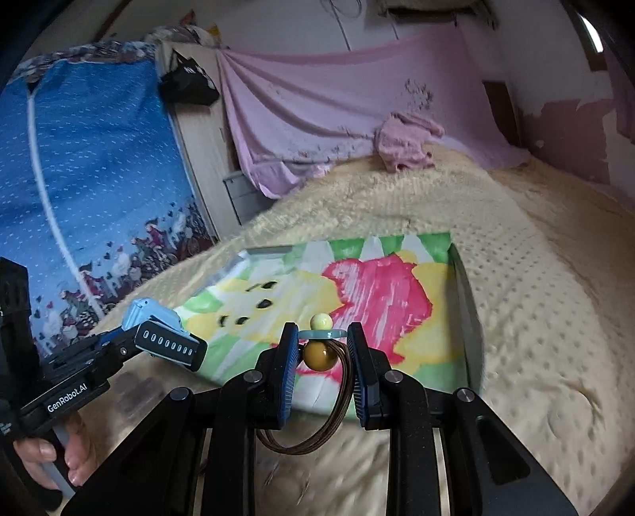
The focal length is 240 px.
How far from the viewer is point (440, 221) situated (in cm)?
41.9

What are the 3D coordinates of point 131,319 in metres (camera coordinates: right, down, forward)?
(-0.140, 0.039, 0.140)

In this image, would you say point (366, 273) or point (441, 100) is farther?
point (441, 100)

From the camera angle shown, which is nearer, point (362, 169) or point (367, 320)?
point (367, 320)

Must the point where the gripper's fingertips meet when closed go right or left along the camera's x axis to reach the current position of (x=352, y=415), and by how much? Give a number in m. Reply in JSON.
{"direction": "right", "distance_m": 0.023}

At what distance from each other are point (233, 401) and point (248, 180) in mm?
1431

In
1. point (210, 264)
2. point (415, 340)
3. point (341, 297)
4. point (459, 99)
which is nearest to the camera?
point (415, 340)

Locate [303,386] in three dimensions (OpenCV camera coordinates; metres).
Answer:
(-0.014, 0.105, 0.199)

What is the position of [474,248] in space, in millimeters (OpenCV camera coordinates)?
(235, -29, 316)

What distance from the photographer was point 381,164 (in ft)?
3.357

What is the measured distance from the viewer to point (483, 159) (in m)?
0.941

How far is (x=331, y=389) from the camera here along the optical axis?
19.0 centimetres

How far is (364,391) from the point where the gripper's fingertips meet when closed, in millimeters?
60

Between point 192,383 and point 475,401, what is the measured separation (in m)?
0.263

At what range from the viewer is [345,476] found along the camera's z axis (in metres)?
0.121

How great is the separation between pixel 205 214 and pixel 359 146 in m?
0.921

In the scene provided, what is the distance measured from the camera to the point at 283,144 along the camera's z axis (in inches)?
49.30

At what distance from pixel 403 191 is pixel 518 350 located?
562mm

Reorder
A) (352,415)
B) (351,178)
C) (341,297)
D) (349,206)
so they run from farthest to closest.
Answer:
(351,178) → (349,206) → (341,297) → (352,415)

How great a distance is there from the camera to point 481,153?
3.171ft

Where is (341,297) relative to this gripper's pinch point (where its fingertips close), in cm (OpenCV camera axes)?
(2.7, 0.1, 17.3)

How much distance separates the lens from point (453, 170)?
0.717 metres

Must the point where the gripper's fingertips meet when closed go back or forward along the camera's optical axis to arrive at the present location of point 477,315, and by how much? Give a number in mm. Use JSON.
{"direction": "forward", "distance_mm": 50}

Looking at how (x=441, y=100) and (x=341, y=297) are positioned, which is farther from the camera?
(x=441, y=100)

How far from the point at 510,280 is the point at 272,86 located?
1.698 m

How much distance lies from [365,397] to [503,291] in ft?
0.828

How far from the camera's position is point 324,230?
1.661ft
